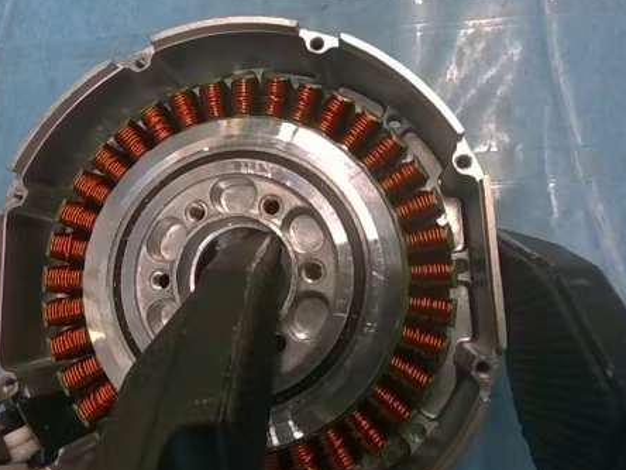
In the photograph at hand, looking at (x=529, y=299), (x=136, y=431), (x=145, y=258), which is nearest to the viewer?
(x=136, y=431)

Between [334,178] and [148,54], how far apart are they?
0.047 meters

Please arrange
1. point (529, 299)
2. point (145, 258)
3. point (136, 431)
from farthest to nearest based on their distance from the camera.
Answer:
point (145, 258)
point (529, 299)
point (136, 431)

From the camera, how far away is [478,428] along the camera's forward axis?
0.097 meters

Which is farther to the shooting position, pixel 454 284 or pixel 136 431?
pixel 454 284

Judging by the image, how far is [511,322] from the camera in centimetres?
9.7

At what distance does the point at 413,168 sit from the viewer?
10.6cm

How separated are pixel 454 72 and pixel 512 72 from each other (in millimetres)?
13

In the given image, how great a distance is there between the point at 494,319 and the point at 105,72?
92 mm

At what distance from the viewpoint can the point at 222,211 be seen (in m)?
0.109

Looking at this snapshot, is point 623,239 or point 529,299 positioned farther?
point 623,239

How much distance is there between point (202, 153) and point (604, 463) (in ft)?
0.275

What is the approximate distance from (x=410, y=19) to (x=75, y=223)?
0.091m

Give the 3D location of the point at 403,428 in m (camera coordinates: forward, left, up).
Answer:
(0.100, -0.016, -0.034)

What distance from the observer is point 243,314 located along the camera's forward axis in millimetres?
74

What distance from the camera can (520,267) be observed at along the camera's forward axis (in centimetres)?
9.1

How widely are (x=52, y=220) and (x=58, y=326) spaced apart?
0.077 feet

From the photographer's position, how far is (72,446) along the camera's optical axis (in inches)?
4.38

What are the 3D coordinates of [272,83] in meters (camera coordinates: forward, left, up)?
(0.111, 0.008, 0.031)

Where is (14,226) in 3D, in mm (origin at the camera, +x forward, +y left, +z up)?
(115, 62, 2)

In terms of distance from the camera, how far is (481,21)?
130 mm

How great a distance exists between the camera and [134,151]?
0.113 meters

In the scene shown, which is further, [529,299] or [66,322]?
[66,322]
